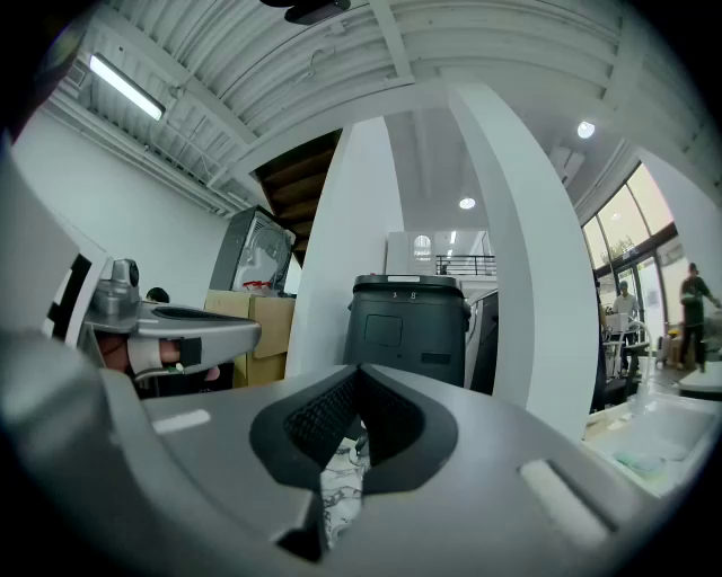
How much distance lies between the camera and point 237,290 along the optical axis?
116.2 cm

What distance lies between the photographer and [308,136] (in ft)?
3.927

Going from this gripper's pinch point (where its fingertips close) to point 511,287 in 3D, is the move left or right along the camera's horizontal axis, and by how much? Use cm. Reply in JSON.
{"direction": "right", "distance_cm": 43.0}

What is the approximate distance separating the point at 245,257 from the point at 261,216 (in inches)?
15.86

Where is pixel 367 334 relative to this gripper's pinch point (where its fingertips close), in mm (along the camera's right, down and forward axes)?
(29, 160, 610)

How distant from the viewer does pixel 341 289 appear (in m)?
1.026

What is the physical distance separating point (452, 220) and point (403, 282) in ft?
18.071

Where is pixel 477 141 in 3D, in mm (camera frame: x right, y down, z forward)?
(472, -585, 496)

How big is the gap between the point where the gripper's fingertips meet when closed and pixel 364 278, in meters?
0.635

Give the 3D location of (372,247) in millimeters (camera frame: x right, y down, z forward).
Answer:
(98, -333, 1513)

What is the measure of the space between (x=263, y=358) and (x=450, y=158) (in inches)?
200.50

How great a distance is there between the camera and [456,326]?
2.087 ft

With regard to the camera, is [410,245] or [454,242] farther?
[454,242]

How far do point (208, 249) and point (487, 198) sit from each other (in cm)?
343.3

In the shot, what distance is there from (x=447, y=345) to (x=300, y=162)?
6.648 ft

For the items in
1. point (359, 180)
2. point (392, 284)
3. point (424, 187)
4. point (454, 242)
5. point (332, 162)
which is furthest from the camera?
point (454, 242)

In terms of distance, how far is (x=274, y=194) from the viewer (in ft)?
6.302

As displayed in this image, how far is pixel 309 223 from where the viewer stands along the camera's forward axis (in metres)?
2.112

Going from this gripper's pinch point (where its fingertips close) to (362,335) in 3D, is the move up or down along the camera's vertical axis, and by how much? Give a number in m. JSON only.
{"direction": "down", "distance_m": 0.167}

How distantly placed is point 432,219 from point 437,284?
536.3 centimetres

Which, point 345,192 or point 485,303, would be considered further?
point 345,192

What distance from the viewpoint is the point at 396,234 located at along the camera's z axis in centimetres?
186.5

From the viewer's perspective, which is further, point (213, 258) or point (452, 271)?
point (452, 271)

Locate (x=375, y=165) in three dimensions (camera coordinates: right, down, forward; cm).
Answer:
(13.3, -120.9, 152.8)

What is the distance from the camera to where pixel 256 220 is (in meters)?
1.312

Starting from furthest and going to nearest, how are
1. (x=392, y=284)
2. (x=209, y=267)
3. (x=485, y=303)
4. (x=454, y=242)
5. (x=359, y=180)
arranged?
(x=454, y=242) > (x=209, y=267) > (x=359, y=180) > (x=485, y=303) > (x=392, y=284)

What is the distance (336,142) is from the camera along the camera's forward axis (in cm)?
136.8
